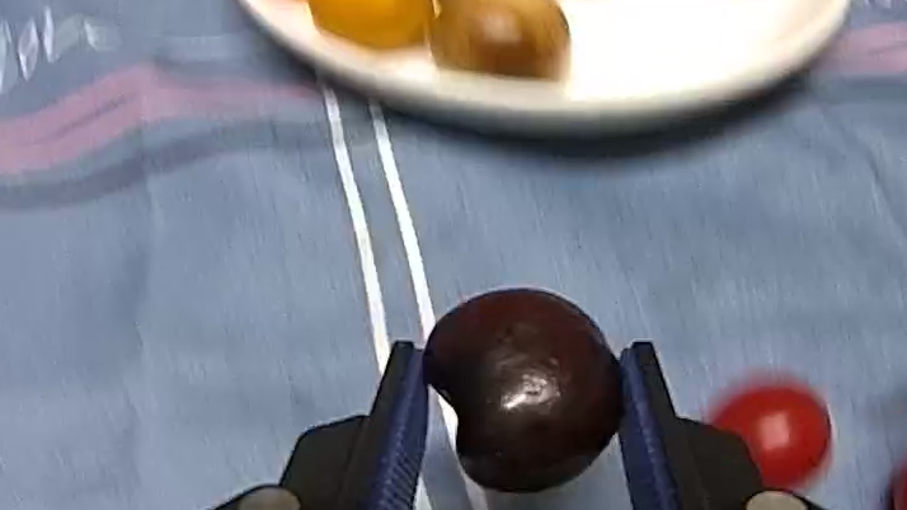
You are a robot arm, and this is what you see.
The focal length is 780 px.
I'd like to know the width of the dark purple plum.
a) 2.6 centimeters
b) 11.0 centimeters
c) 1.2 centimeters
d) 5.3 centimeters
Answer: a
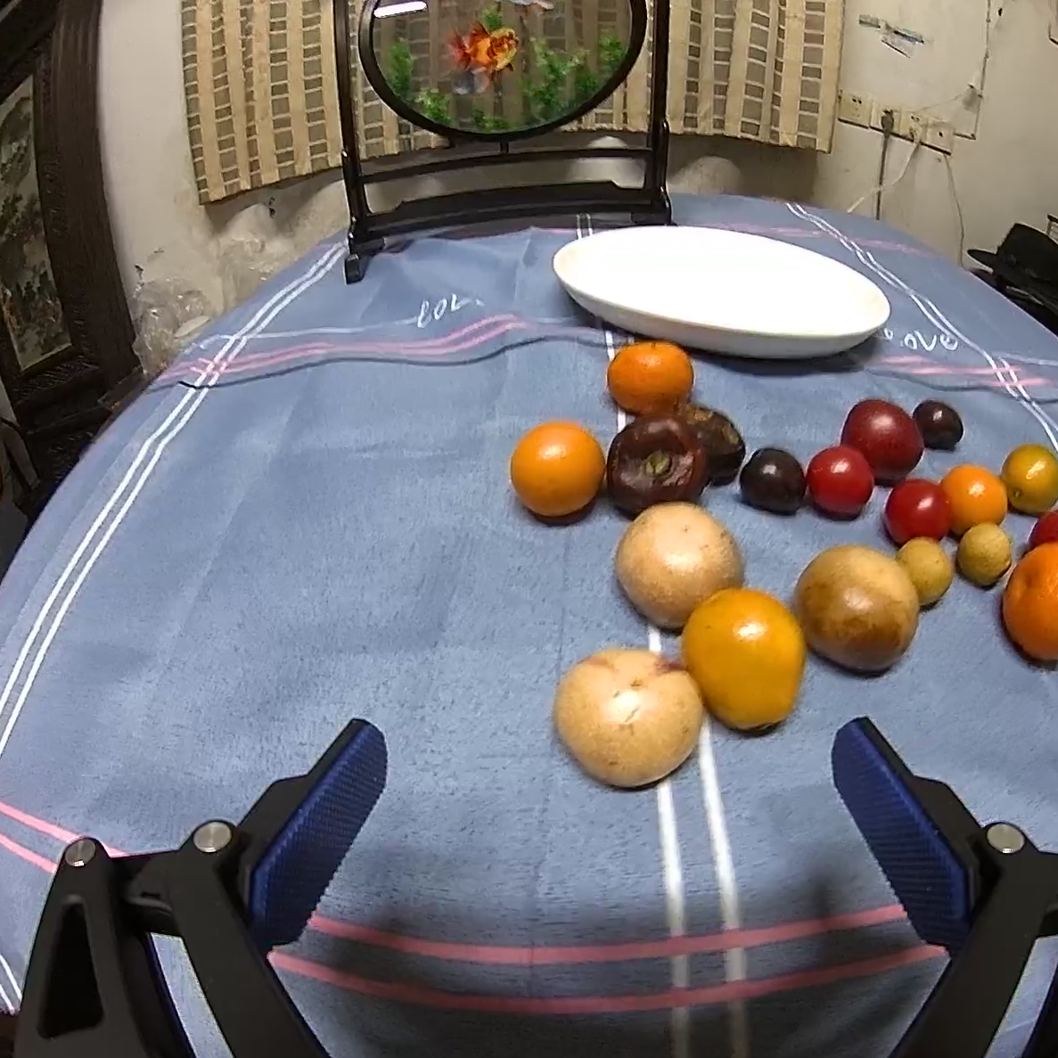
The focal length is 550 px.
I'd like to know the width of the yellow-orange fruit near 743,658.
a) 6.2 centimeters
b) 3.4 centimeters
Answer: b
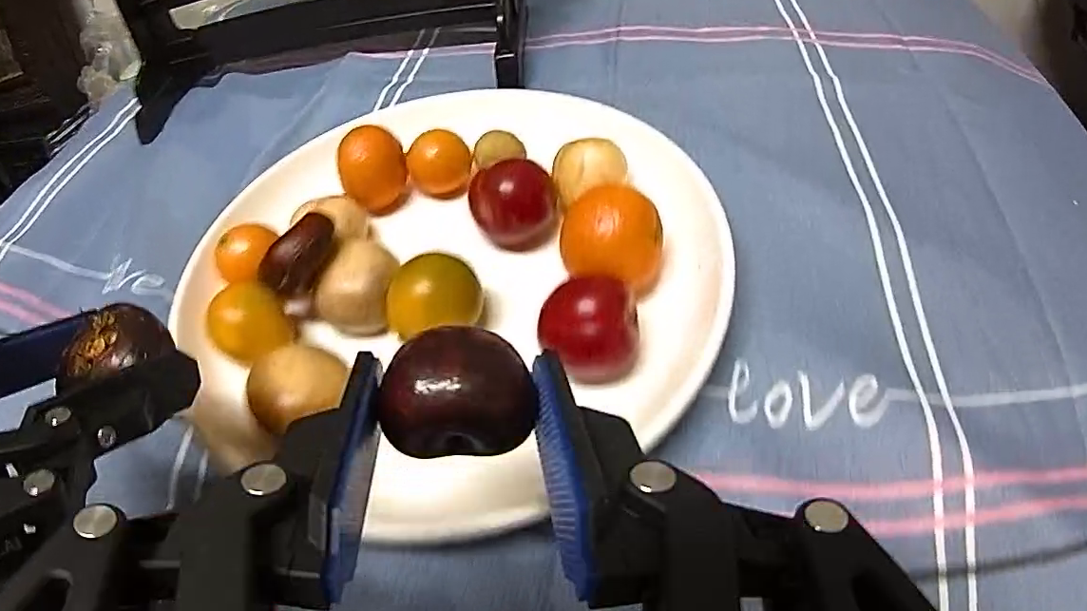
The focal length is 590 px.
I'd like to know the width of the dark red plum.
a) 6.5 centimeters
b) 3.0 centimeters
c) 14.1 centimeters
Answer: b
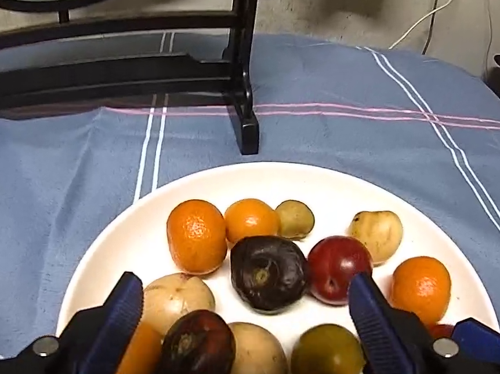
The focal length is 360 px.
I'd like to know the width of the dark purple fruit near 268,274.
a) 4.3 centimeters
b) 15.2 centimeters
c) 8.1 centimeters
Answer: a
